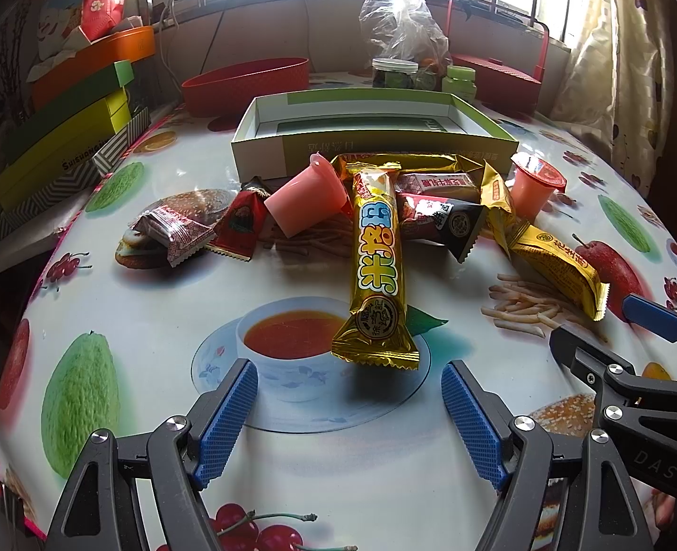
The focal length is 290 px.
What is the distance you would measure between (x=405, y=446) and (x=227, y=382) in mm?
73

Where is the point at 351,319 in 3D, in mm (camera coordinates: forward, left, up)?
(119, -5, -18)

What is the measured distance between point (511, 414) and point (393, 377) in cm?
5.7

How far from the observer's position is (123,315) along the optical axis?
13.9cm

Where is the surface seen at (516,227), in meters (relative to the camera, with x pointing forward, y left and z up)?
(0.163, -0.116, 0.032)

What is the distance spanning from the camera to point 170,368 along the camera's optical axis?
0.120 meters

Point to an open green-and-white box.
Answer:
(368, 127)

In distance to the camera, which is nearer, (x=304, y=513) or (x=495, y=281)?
(x=304, y=513)

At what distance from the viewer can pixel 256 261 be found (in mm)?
164

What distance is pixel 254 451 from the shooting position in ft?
0.322

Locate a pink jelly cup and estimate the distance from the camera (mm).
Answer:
(305, 198), 159 mm

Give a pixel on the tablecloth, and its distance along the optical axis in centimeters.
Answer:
[113,302], 14.4 centimeters

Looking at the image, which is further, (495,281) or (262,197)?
(262,197)

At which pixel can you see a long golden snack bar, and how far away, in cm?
(380, 273), 12.7 cm

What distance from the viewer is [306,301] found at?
145 mm

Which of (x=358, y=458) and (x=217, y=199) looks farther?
(x=217, y=199)

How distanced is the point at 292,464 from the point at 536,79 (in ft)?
2.496

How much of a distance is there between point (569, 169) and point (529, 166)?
0.190 meters

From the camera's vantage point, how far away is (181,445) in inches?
2.46

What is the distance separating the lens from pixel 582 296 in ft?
0.421

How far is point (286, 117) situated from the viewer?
12.07 inches
